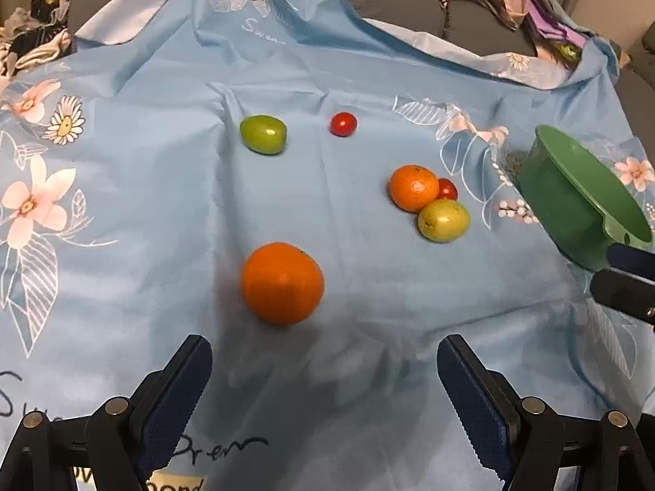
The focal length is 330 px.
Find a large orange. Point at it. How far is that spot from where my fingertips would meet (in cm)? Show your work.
Where the fingertips would meet: pixel (326, 334), depth ≈ 13.1 cm
Large orange: pixel (282, 282), depth ≈ 16.2 cm
Ahead = object depth - fingertip depth = 16.2 - 13.1 = 3.1 cm
Right of the fingertips ≈ -2.2 cm
Down from the fingertips ≈ -1.8 cm
Straight-line distance = √(ahead² + right² + down²) = √(3.1² + (-2.2)² + (-1.8)²) = 4.2 cm
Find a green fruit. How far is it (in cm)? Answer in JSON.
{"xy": [263, 134], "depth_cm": 26.3}
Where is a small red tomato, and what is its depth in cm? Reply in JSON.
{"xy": [342, 123], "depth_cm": 31.4}
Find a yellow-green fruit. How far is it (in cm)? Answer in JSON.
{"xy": [442, 221], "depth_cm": 24.0}
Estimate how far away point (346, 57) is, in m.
0.497
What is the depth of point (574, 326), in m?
0.195
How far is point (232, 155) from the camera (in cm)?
26.0
